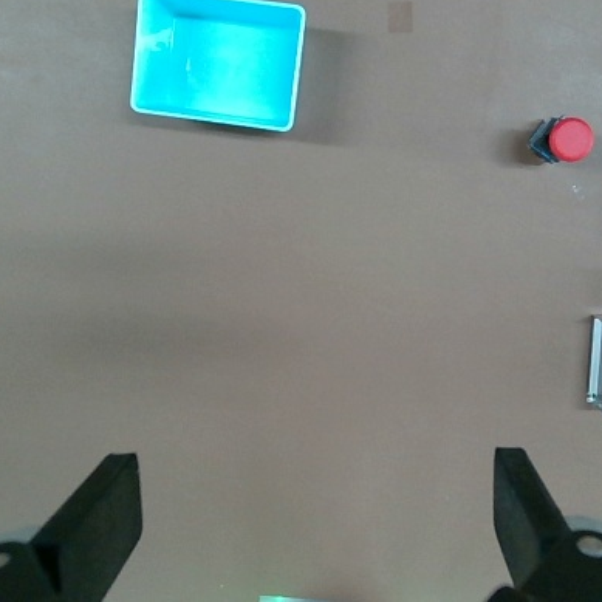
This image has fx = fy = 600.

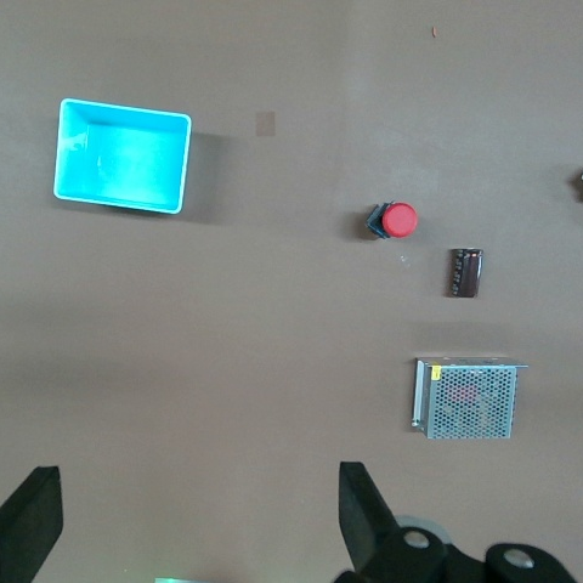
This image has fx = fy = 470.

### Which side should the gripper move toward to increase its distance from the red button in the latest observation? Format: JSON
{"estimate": "left"}

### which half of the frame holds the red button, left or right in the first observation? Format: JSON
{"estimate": "right"}

